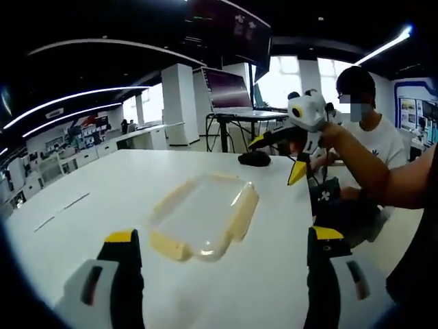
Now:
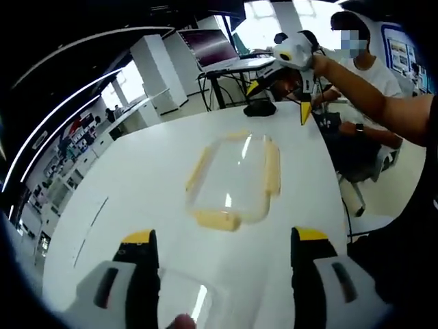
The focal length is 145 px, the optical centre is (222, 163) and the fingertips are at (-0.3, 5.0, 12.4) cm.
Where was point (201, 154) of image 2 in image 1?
[182, 183]
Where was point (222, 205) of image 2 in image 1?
[181, 235]
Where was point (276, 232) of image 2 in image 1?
[226, 274]
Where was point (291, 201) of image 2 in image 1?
[252, 250]
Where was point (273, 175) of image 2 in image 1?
[241, 219]
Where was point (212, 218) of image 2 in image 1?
[164, 242]
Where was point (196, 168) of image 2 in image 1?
[170, 194]
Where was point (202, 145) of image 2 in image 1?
[187, 176]
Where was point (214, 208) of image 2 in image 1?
[172, 234]
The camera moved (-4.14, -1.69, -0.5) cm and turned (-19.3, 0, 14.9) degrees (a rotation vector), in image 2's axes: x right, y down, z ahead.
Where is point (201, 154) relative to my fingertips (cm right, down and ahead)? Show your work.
Same point in image 1: (182, 183)
Lens distortion: too large to triangulate
Depth by eye ≈ 31.4 cm
Right of the camera = (x - centre x) · depth / focal length = (201 - 222) · 31.4 / 145 = -4.5 cm
Down from the camera = (y - centre y) · depth / focal length = (154 - 163) · 31.4 / 145 = -1.9 cm
From the fingertips = (right, down, depth) - fingertips = (-4.5, -1.9, 31.4) - (-0.3, 5.0, 12.4) = (-4.2, -6.9, 19.0) cm
If I closed now, would that point be between the fingertips? no
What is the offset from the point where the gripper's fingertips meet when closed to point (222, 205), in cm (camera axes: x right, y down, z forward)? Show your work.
Same point in image 1: (181, 235)
Lens distortion: too large to triangulate
Depth by eye ≈ 21.8 cm
Right of the camera ≈ 0.0 cm
Down from the camera ≈ 6.6 cm
From the fingertips = (right, down, depth) - fingertips = (0.0, 6.6, 21.8) - (-0.3, 5.0, 12.4) = (0.3, 1.6, 9.4) cm
If I closed now, would that point be between the fingertips? no
